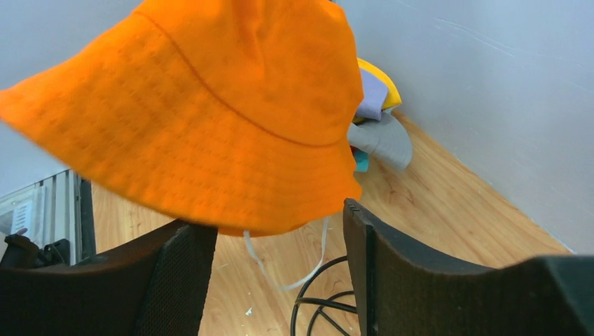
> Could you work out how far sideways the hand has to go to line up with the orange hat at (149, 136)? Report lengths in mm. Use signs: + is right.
-39
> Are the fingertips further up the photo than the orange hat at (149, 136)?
no
